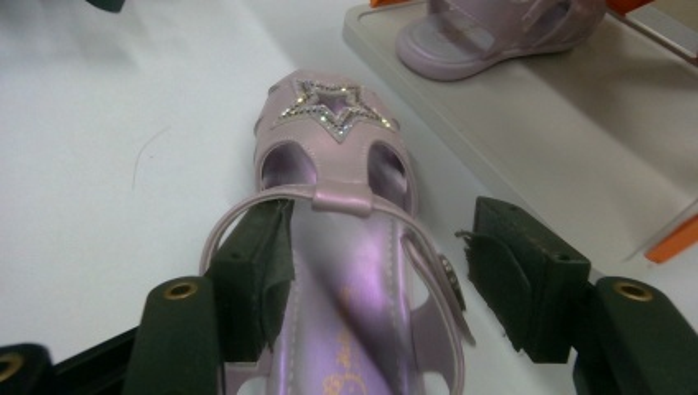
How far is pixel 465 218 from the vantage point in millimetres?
181

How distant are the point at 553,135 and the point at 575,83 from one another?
2.71 inches

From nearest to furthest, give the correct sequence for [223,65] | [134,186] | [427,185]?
[134,186] < [427,185] < [223,65]

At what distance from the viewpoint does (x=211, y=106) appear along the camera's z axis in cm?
20.1

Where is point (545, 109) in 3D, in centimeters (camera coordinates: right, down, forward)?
(12.8, -5.7, 23.1)

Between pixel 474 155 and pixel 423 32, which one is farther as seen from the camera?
pixel 423 32

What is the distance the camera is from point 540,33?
0.784 ft

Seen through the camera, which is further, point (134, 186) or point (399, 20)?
point (399, 20)

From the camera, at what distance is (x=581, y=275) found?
6.9 cm

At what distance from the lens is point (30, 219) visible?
5.88 inches

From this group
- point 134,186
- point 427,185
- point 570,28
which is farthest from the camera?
point 570,28

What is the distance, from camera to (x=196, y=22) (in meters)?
0.245

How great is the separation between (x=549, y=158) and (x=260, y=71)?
0.180 metres

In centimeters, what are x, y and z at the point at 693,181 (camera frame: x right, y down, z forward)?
(20.3, -0.9, 20.9)

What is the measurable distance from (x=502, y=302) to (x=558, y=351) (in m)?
0.014

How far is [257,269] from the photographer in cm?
7.0

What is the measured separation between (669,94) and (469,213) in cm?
21.1

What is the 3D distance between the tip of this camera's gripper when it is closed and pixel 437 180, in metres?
0.091

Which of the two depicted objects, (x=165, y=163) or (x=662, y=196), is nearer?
(x=165, y=163)

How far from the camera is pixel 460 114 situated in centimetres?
21.3

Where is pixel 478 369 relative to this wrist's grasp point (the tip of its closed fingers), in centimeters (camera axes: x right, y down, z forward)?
(4.2, 6.1, 2.6)

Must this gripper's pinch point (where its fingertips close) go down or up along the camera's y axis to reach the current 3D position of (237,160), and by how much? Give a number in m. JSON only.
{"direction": "up", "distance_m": 0.025}

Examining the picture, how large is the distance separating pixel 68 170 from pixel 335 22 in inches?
7.81

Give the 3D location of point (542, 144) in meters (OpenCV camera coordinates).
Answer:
(0.114, -0.031, 0.210)

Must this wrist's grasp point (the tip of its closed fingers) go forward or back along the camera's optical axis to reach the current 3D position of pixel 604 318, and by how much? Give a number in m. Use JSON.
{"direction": "back", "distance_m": 0.052}

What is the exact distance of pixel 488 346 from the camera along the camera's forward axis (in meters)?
0.146
